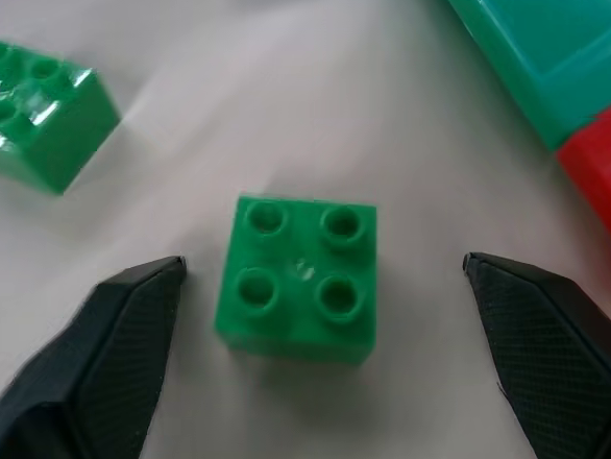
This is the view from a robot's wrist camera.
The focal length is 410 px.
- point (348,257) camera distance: 0.084 metres
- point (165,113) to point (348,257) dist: 0.079 metres
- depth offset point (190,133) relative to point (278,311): 0.045 metres
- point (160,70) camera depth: 0.135 metres
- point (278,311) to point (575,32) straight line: 0.090 metres
